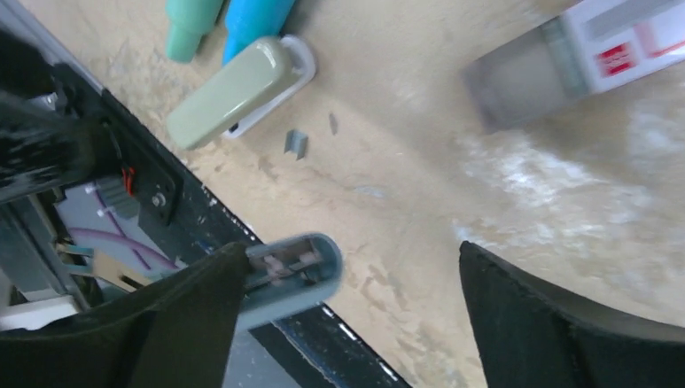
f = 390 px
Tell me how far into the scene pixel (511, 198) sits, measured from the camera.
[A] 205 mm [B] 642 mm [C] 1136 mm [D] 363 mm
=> A
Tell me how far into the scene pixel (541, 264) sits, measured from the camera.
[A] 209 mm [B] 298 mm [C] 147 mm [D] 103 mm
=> A
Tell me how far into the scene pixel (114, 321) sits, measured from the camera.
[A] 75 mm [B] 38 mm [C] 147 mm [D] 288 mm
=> A
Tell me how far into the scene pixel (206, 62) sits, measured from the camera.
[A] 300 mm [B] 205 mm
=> A
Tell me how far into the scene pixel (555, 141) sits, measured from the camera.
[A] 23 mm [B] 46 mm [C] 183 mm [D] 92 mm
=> C
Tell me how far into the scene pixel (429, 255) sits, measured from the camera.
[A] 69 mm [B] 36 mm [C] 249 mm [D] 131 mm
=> C
